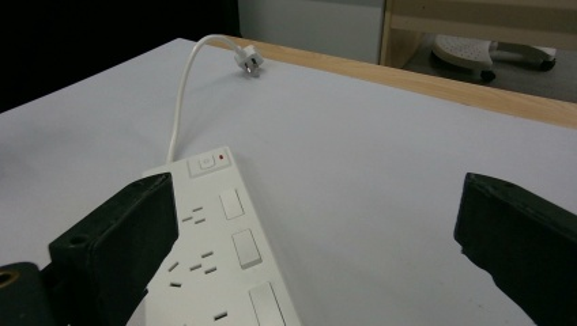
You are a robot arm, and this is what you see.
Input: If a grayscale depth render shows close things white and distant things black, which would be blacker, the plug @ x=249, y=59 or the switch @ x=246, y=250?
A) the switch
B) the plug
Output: B) the plug
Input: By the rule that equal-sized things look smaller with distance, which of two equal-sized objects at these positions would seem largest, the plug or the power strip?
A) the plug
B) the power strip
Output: B) the power strip
